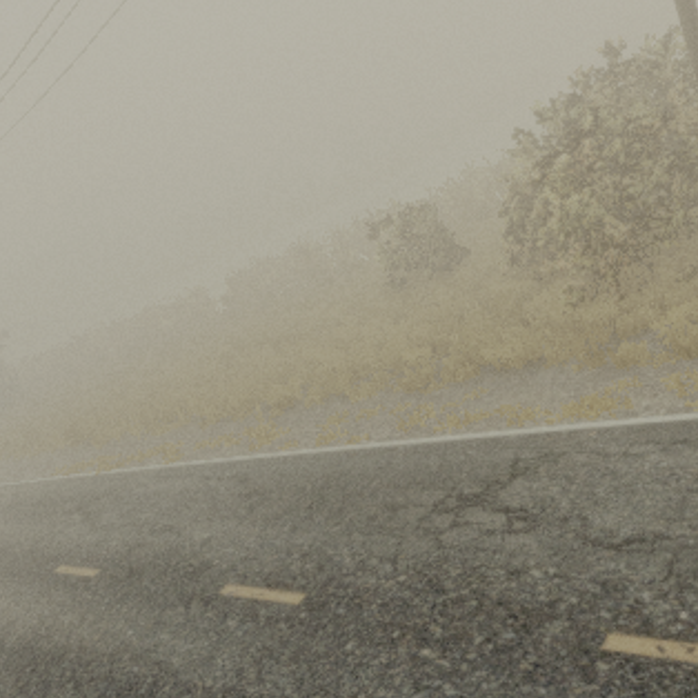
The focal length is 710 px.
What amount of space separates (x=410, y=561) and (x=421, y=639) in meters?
1.32

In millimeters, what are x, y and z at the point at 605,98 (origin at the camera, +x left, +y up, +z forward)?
(-5010, 4926, 15594)

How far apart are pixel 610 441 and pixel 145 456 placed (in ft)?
38.5

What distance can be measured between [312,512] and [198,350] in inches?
679

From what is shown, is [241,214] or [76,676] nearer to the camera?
[76,676]

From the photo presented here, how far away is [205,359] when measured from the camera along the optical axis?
23205 millimetres

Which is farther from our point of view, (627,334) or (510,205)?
(510,205)

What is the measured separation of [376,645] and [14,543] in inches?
440

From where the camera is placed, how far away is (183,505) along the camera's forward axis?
41.1ft

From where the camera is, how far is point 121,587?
10.4 meters

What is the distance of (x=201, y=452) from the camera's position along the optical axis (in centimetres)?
1571

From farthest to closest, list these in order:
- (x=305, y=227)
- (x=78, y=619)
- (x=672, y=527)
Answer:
(x=305, y=227) → (x=78, y=619) → (x=672, y=527)

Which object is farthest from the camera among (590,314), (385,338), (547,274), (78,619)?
(385,338)

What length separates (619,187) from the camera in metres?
13.1

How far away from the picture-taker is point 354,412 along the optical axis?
13.8 m

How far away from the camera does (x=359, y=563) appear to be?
830 cm

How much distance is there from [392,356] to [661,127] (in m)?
5.96

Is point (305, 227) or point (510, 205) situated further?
point (305, 227)

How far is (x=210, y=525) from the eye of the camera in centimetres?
1113
